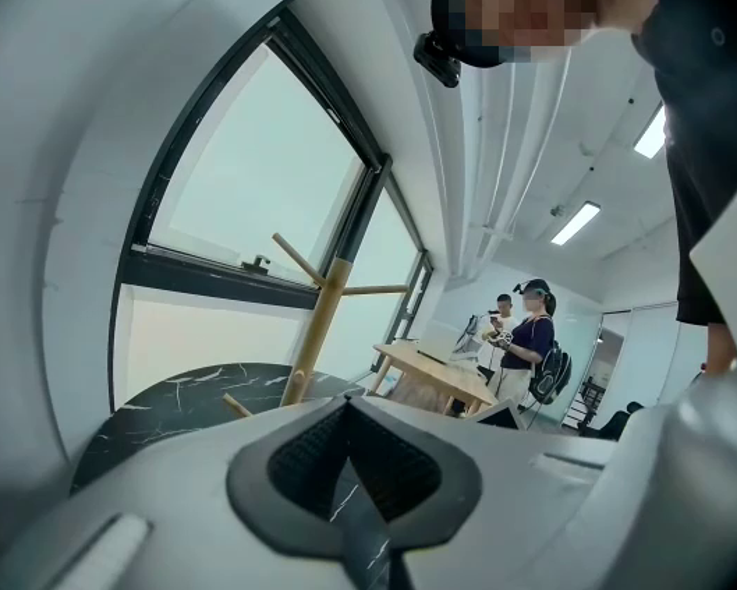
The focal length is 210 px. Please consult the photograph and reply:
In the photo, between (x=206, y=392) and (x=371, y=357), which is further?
(x=371, y=357)

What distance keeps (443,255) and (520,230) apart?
253.8cm

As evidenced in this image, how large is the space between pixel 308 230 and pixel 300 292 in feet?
0.942

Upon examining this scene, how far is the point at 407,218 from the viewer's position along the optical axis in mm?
1807

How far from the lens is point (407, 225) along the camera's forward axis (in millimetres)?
1925

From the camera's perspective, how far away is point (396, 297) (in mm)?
2482

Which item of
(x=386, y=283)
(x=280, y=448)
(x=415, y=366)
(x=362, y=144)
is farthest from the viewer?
(x=386, y=283)

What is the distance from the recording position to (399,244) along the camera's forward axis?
1.955m

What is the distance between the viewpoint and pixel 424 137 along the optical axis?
0.840m

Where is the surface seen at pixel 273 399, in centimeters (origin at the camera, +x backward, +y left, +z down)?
(-43.5, 21.8, 24.8)

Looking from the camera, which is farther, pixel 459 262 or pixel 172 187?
pixel 459 262

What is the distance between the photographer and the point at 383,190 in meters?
1.370

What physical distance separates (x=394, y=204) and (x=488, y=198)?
728mm

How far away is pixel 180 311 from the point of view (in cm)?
50.5

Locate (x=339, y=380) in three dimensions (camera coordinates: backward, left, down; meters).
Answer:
(-0.682, 0.096, 0.290)

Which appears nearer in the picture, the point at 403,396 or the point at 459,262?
the point at 403,396

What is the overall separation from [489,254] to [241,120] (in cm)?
284.6

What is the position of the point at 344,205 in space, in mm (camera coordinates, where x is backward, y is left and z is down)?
(-1057, 120, -472)

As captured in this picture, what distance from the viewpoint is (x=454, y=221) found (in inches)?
79.62

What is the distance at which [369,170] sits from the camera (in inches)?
41.04

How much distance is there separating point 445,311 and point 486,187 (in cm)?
293.2

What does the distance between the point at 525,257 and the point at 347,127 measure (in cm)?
440.6

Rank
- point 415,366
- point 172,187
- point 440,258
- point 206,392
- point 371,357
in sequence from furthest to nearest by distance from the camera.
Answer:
point 440,258
point 371,357
point 415,366
point 172,187
point 206,392
